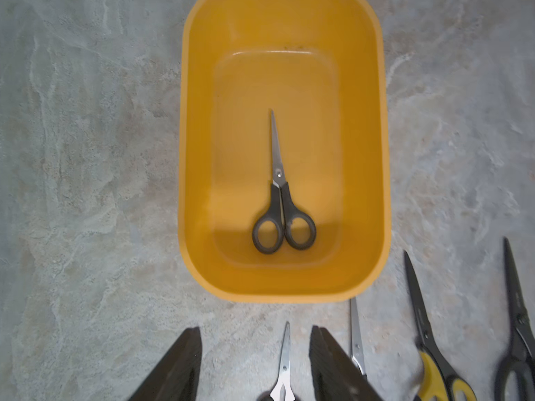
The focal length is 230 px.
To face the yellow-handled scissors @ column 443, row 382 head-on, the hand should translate 175 mm right and 154 mm down.
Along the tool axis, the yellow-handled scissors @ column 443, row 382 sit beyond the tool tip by 61 mm.
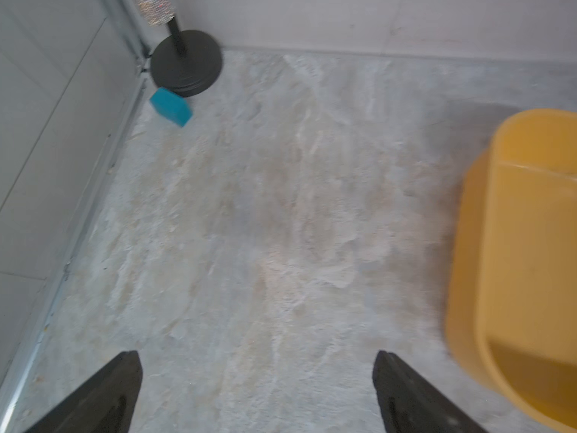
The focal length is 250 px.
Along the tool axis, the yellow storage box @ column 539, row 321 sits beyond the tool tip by 103 mm.
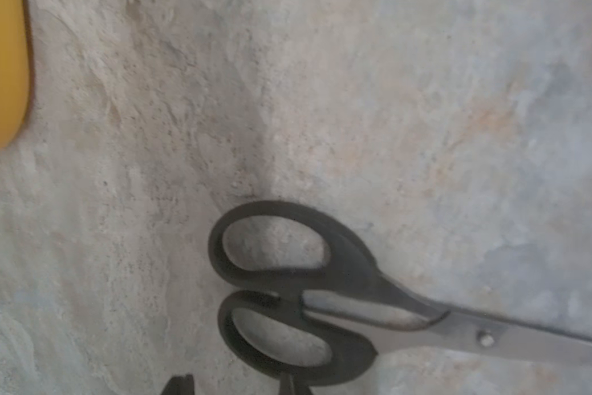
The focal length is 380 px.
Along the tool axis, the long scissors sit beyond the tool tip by 10 mm.
